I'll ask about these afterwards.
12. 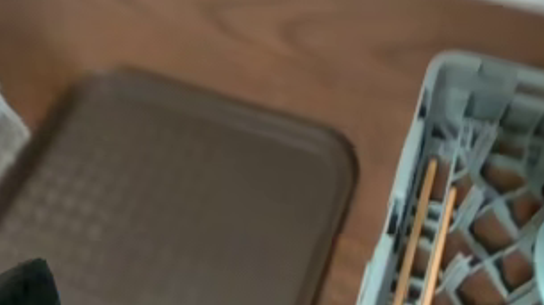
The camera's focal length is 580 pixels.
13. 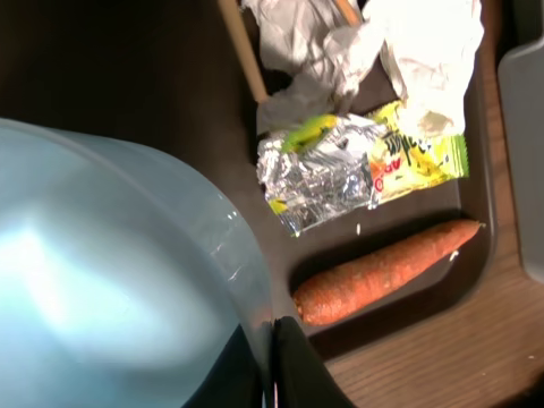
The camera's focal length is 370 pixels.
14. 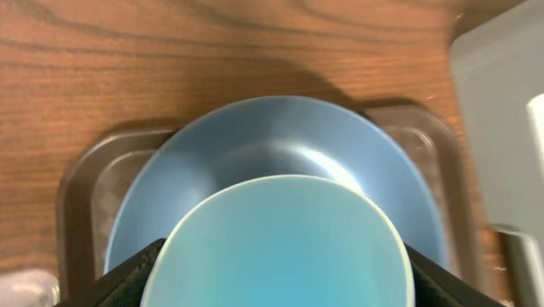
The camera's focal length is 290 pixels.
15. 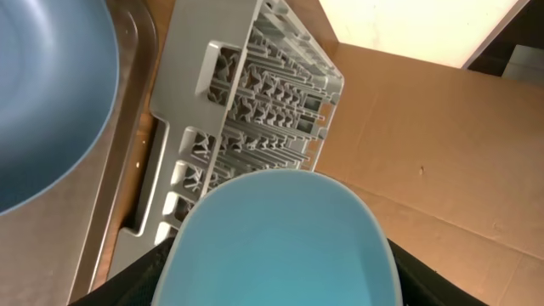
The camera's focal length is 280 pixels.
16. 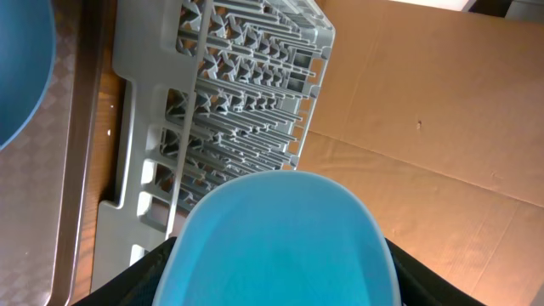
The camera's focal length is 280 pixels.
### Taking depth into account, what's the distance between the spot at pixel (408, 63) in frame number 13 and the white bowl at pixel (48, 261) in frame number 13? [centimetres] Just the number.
18.3

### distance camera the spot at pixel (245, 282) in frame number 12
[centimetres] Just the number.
50.0

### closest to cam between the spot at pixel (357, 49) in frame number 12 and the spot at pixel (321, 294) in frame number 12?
spot at pixel (321, 294) in frame number 12

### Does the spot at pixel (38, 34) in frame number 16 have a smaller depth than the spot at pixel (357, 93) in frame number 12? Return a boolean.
True

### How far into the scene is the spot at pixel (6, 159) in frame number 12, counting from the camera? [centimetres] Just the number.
55.0

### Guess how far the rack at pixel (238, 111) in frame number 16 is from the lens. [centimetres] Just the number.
51.5

